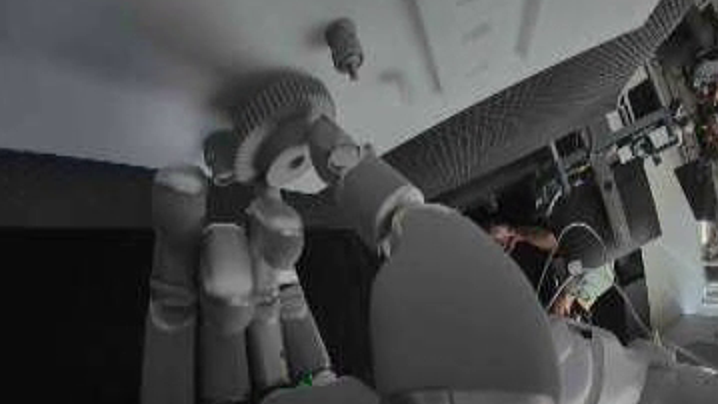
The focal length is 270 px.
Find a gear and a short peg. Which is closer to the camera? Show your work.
Gear: pixel (273, 125), depth: about 12.4 cm
Short peg: pixel (345, 47), depth: about 10.1 cm
Comparison: 10.1 < 12.4
Closer to the camera: short peg
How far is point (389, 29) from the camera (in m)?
0.114
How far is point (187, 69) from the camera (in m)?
0.096
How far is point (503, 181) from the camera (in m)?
1.194
